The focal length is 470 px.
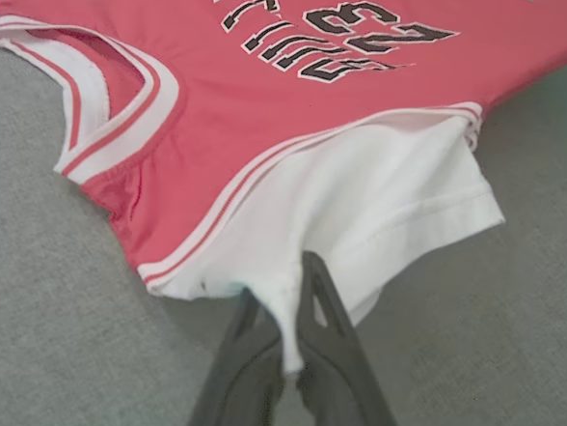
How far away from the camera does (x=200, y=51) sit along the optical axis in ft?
0.970

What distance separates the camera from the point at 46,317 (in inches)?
7.03

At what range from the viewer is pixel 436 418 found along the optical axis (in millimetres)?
188

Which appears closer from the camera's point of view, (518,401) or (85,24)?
(518,401)

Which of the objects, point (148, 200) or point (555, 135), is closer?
point (148, 200)

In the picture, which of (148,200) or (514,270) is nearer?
(148,200)

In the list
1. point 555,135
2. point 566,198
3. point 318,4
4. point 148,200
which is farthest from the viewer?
point 318,4

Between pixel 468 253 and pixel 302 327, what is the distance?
0.184 m

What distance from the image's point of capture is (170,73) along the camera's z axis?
0.881ft

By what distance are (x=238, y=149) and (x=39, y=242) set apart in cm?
9.8

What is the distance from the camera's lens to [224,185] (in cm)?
20.6

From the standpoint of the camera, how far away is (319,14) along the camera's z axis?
1.176ft

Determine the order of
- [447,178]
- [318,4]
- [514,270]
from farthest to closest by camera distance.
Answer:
[318,4] → [514,270] → [447,178]

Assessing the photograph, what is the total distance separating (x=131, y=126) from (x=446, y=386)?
0.627 ft

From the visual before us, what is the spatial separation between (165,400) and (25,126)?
0.524 ft

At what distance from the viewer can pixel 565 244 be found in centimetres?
26.3

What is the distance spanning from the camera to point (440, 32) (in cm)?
35.5

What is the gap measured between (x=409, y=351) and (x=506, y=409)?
4.9cm

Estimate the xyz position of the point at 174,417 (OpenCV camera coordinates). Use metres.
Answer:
(-0.039, 0.073, 0.166)

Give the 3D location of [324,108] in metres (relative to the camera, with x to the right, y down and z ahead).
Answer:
(0.022, -0.056, 0.256)

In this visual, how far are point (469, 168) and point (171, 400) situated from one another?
0.442 ft

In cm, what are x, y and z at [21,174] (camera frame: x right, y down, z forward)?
(-12.2, -1.8, 21.9)

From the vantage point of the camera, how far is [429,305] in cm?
21.7
